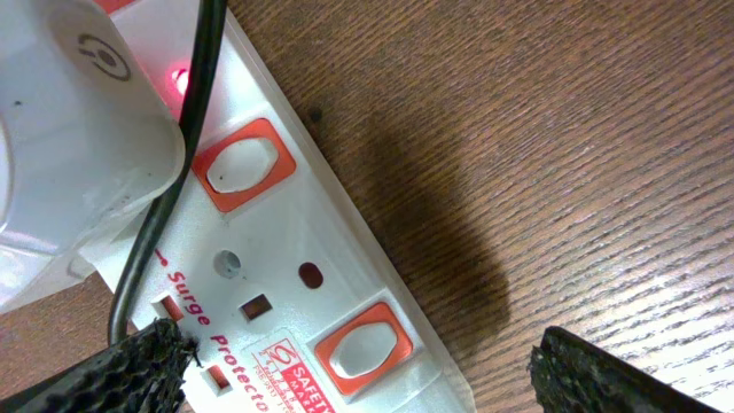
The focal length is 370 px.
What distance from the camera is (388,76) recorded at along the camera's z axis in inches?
4.15

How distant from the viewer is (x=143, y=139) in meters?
0.07

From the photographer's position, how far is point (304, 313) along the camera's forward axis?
92 mm

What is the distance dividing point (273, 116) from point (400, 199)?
0.141 feet

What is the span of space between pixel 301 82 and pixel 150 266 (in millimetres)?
65

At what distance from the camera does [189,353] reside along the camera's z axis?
98 mm

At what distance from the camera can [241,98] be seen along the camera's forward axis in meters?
0.09

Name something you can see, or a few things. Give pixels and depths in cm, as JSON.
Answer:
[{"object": "strip", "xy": [287, 264], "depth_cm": 9.1}, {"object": "red light", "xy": [178, 79], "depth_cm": 8.8}, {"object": "white adapter", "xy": [69, 115], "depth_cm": 5.8}, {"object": "orange switch", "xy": [361, 343], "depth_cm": 9.2}]

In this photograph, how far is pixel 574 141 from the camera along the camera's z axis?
0.10m

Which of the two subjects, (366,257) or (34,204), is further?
(366,257)

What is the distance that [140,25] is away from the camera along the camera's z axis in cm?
8.6

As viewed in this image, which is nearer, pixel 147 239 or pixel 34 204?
pixel 34 204

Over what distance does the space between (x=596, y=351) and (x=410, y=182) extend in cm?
6.0

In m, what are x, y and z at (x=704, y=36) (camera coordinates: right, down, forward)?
(0.085, -0.042, 0.092)

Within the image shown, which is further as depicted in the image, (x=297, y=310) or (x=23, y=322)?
(x=23, y=322)

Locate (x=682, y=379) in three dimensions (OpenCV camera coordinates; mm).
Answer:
(91, 49, 105)

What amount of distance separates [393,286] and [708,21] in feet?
0.33

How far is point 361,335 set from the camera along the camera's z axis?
3.62 inches
